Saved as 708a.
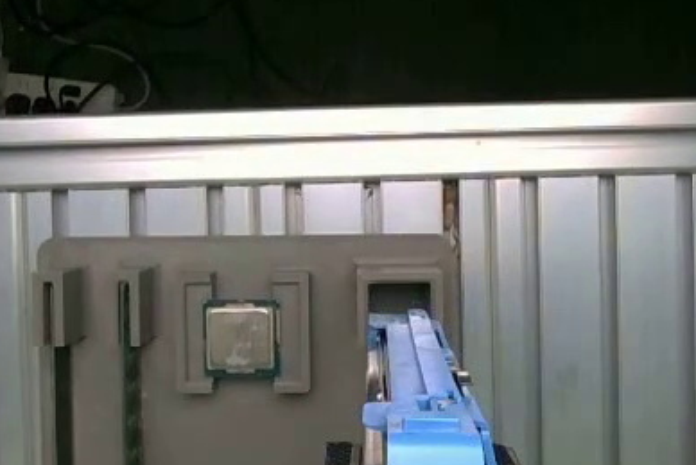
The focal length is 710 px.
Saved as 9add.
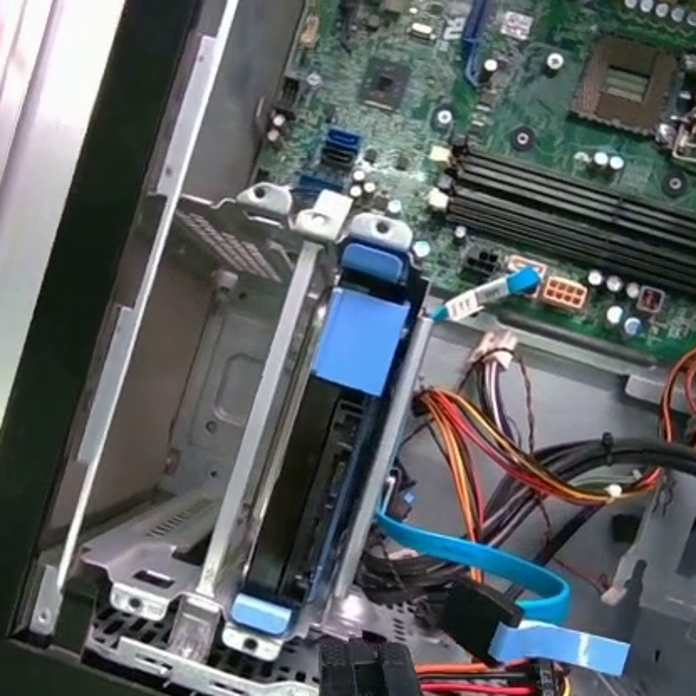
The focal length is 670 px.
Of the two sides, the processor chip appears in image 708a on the left.
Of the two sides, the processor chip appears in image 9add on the right.
